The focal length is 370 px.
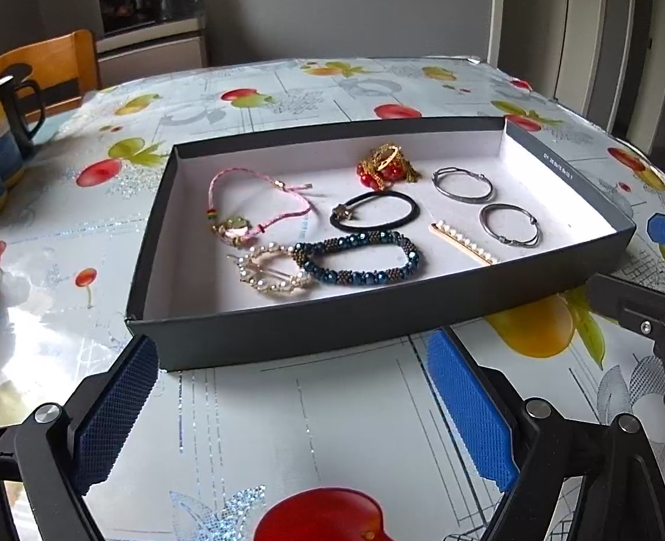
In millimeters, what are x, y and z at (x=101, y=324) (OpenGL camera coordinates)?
(-130, -34, -177)

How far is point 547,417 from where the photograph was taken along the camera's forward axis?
72mm

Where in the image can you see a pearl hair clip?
(461, 241)

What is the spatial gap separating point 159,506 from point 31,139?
1.636 feet

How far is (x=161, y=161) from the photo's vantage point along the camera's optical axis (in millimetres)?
311

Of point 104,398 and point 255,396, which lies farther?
point 255,396

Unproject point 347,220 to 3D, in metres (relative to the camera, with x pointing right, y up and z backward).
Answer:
(0.010, 0.033, -0.241)

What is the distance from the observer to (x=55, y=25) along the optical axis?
85.7 centimetres

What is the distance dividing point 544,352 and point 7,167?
1.654ft

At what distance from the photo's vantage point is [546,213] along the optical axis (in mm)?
252

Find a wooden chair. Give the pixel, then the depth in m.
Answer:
(50, 70), 0.485 m

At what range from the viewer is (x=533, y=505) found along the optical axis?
0.048 meters

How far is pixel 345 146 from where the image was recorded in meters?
0.278

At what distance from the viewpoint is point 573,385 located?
0.153 metres

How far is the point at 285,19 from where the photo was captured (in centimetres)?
115.7

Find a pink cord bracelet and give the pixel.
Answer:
(257, 193)

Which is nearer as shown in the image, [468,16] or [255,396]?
[255,396]

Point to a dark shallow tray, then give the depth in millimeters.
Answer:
[293,337], 157 millimeters

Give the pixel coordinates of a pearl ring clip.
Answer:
(270, 271)

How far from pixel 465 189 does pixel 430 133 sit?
5.9cm

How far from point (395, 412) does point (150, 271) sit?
13.4 cm

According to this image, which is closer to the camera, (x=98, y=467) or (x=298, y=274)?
(x=98, y=467)

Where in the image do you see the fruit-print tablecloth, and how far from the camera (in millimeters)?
(293, 437), 142 millimeters
